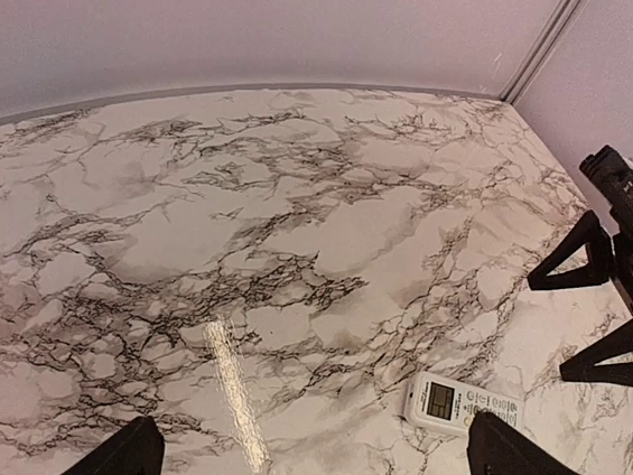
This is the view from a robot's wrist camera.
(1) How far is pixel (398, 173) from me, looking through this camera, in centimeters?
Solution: About 48.3 cm.
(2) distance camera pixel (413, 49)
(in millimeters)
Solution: About 587 mm.
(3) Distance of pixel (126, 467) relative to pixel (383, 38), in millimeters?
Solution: About 629 mm.
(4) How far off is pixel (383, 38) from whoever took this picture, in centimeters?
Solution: About 55.0 cm.
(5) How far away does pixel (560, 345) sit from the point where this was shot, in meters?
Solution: About 0.392 m.
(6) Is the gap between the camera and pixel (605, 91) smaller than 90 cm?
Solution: Yes.
